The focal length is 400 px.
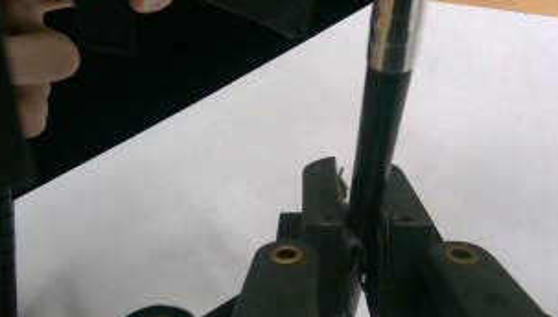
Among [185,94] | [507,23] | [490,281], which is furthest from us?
[185,94]

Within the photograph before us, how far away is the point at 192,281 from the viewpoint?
0.254 meters

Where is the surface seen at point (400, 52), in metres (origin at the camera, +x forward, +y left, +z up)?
(0.063, -0.019, 0.017)

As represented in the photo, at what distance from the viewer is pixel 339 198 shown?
3.49 inches

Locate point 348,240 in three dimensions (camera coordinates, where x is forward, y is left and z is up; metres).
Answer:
(0.082, -0.015, -0.017)

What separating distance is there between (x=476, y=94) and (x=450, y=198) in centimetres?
11.2

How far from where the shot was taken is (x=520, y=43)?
33.9 cm

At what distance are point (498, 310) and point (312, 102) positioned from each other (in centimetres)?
33.3

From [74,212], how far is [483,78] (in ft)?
1.201

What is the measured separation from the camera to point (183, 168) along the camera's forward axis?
1.190 feet

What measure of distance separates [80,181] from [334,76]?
0.270 metres

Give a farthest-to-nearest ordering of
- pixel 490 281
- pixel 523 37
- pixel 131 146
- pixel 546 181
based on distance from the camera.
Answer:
pixel 131 146 > pixel 523 37 > pixel 546 181 > pixel 490 281

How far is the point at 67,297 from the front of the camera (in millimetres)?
282

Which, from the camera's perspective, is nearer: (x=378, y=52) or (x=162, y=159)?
(x=378, y=52)

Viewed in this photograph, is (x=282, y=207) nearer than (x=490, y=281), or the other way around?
(x=490, y=281)

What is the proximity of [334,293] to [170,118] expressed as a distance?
0.398 meters

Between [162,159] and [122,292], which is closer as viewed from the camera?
[122,292]

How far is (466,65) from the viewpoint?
340 mm

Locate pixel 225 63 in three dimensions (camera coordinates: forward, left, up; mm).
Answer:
(1100, 140, 253)

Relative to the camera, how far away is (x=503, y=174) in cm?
23.3

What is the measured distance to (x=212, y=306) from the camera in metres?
0.233

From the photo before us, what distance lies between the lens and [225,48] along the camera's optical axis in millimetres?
1089

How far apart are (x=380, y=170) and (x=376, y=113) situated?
0.041ft
